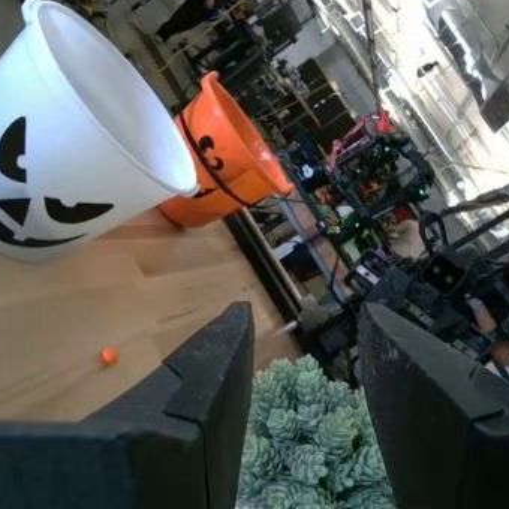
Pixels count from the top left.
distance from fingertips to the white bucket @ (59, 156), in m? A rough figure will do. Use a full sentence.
From the fingertips, the distance to the white bucket @ (59, 156) comes to 0.21 m.
